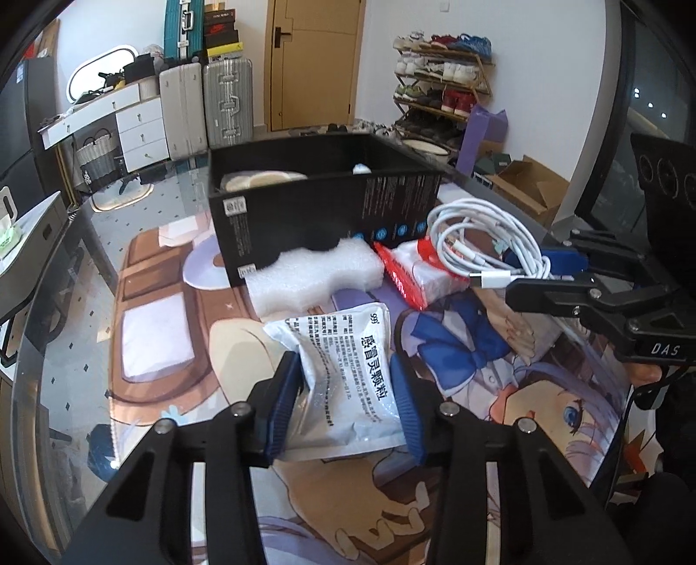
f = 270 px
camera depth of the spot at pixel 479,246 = 254 mm
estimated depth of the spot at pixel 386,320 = 146 mm
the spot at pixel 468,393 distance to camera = 141 mm
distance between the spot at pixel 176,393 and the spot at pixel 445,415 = 140 mm
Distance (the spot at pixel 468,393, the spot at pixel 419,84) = 2089 mm
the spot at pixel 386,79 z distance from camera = 1804 mm
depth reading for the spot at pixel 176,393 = 123 mm
